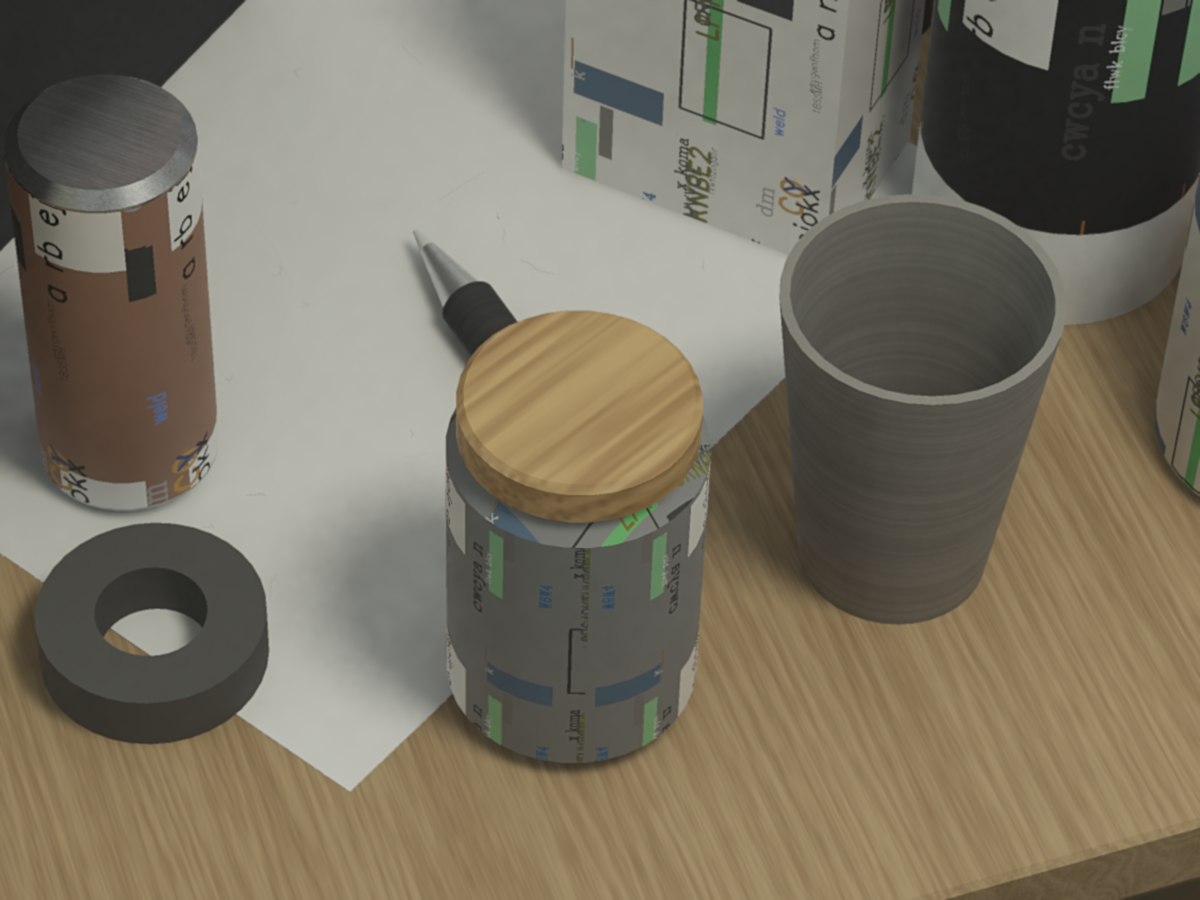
Q: How far away does the can at column 114, row 289 sit from the point where this was shot? (in millimetres) Leave out the unit.
A: 1139
Q: camera to the point at column 568, row 555 distance pls
(in millimetres) Leave out the unit.
A: 1083
Q: What depth does the camera see the point at column 885, row 71 at? (in millimetres) Leave out the unit.
A: 1267
Q: please estimate depth for the cup at column 899, row 457
(in millimetres) Leave out the unit.
A: 1126
Q: Depth to the jar at column 575, row 535, please. (in millimetres) Leave out the unit.
A: 1080
Q: Let me know the depth of the point at column 342, row 171. (in millimetres) Leave out the unit.
A: 1310
Q: Which is closer to the camera if you compare the point at column 281, row 53 and the point at column 492, row 719?
A: point at column 492, row 719
Q: I'd like to know the distance between the cup at column 899, row 457 and the can at column 114, row 289. (in millimetres) Leave out the unit.
A: 221
